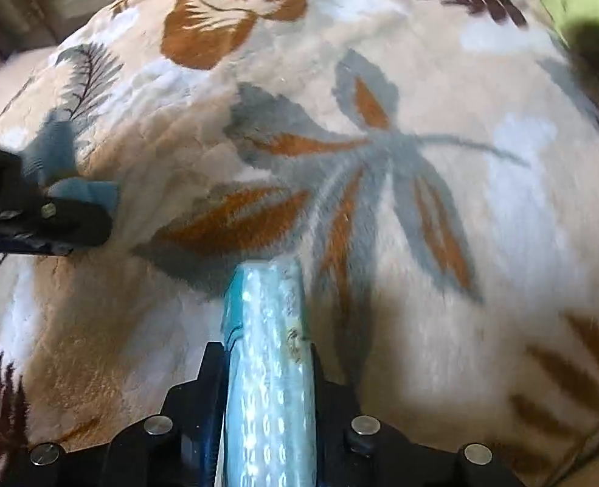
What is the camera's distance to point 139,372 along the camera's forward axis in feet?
0.421

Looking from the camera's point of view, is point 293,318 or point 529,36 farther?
point 529,36

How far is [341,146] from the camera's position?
0.526 feet

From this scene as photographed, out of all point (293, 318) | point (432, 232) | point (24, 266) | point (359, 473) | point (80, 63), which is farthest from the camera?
point (80, 63)

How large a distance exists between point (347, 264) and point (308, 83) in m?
0.104

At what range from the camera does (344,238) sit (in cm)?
14.1

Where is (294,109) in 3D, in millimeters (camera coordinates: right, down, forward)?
(-2, -66, 177)

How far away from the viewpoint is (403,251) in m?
0.135

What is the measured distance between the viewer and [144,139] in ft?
0.601

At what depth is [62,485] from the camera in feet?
0.163

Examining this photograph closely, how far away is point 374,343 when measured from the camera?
0.400ft

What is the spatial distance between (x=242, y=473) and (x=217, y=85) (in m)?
0.187

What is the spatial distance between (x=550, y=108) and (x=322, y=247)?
0.475ft

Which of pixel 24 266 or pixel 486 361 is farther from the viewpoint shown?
pixel 24 266

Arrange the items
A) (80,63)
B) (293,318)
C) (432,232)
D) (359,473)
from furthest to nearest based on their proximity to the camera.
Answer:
(80,63)
(432,232)
(293,318)
(359,473)

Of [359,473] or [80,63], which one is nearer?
[359,473]

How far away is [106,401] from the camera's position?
124 millimetres

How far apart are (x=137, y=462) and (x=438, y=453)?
0.213 ft

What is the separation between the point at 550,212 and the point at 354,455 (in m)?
0.125

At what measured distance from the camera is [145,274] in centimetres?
14.4

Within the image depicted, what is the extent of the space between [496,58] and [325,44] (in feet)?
0.334

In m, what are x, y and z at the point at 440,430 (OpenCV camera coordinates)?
(0.047, 0.058, 0.104)

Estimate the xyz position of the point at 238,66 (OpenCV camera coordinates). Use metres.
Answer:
(-0.032, -0.102, 0.196)
